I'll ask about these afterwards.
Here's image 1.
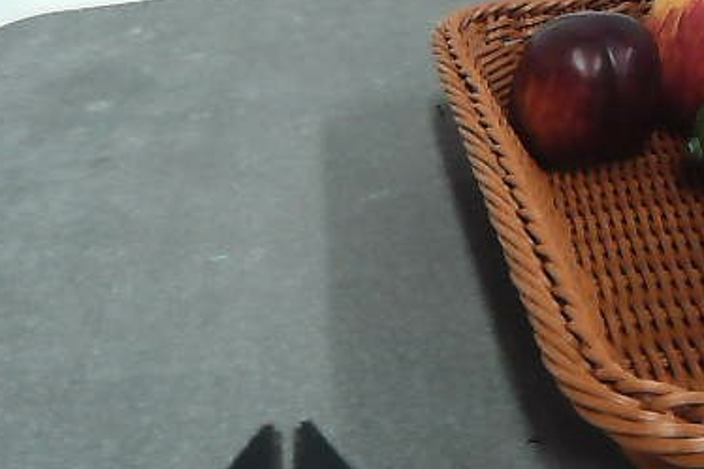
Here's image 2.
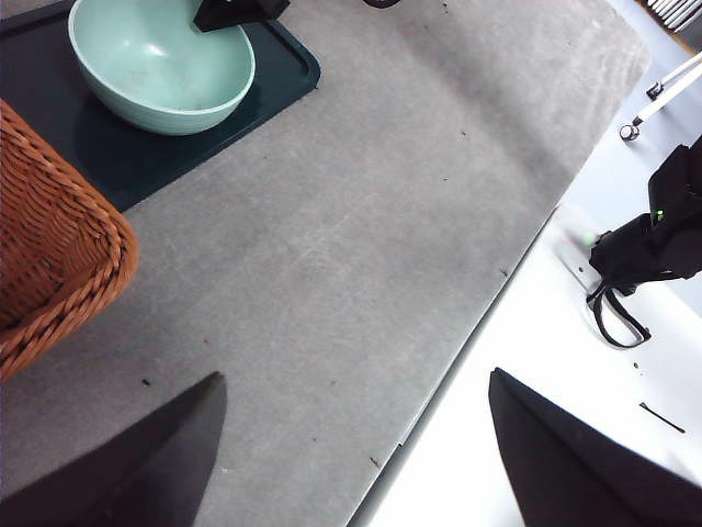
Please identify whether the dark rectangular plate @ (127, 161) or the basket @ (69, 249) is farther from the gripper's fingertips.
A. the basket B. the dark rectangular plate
B.
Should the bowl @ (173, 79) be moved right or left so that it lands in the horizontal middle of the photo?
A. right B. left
A.
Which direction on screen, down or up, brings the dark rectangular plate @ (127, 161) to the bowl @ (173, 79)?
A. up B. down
A.
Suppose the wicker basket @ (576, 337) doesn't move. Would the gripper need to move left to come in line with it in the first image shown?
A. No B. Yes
A.
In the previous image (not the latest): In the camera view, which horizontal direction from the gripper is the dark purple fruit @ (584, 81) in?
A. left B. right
B.
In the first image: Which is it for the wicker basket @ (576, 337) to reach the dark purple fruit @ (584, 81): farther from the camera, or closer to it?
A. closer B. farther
B.
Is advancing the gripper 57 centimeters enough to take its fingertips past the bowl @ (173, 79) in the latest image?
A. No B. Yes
B.
